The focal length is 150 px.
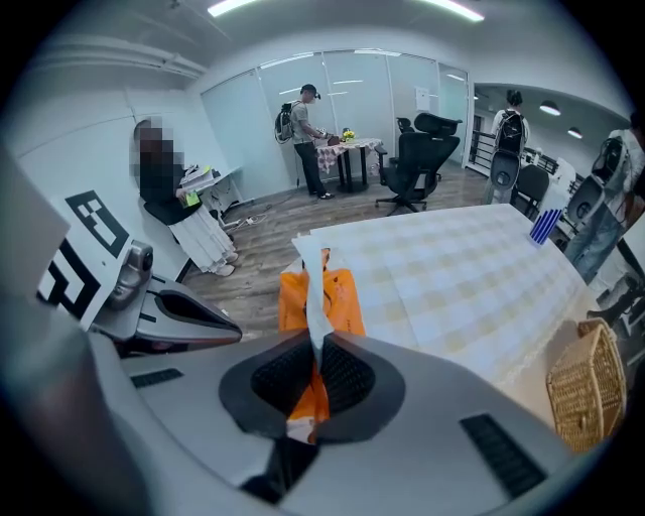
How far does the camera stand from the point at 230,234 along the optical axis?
6.526 ft

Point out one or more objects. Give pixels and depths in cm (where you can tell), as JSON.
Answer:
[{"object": "pack", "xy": [338, 303], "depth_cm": 12.1}, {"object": "white tissue strip", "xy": [313, 287]}]

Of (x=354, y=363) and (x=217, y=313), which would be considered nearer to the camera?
(x=354, y=363)

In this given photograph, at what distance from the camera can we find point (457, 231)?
0.317 m

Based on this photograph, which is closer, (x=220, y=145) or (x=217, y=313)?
(x=217, y=313)

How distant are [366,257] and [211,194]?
2327 mm

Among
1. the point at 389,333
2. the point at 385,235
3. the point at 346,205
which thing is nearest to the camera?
the point at 389,333

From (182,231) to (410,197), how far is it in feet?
6.518

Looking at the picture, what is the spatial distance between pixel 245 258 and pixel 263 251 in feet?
0.705

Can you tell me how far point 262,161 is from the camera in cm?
230.5

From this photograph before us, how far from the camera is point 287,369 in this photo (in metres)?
0.075

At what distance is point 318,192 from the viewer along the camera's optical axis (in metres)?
2.129

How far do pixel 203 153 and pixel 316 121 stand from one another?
1.915 m

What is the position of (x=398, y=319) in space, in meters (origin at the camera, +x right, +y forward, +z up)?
(0.120, 0.217, -0.099)

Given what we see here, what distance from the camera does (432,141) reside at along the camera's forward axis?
2.355 feet

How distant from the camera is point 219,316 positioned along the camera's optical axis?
0.134 meters

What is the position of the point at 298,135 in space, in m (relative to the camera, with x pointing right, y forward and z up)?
(-0.296, 1.592, 1.515)

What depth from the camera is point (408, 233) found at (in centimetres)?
34.6
